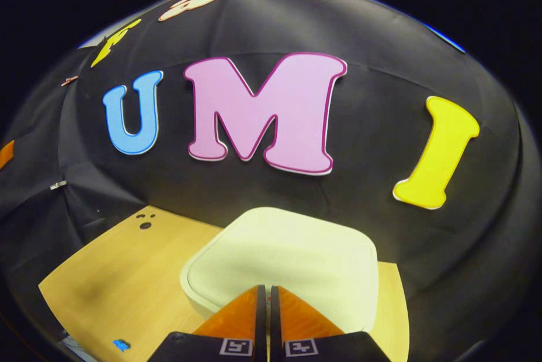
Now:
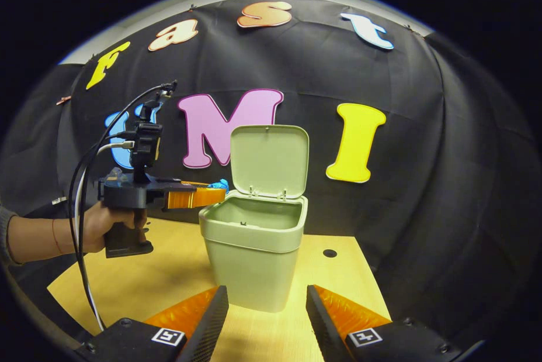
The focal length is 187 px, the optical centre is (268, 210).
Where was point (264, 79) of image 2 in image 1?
[316, 42]
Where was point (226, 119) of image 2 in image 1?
[253, 91]
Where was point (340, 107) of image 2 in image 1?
[430, 100]
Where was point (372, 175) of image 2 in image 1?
[446, 201]
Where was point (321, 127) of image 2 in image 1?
[398, 124]
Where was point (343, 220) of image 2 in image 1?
[390, 246]
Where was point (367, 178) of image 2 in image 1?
[440, 204]
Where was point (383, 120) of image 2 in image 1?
[476, 131]
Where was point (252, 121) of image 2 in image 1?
[294, 98]
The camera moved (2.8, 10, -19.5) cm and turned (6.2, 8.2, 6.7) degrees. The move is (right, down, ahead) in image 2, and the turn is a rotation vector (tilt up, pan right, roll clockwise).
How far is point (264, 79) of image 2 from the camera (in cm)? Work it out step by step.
Same point in image 1: (316, 42)
Lens distortion: too large to triangulate
Estimated depth ≈ 43.3 cm
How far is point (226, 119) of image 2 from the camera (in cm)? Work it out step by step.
Same point in image 1: (253, 91)
Lens distortion: too large to triangulate
Estimated depth ≈ 51.4 cm
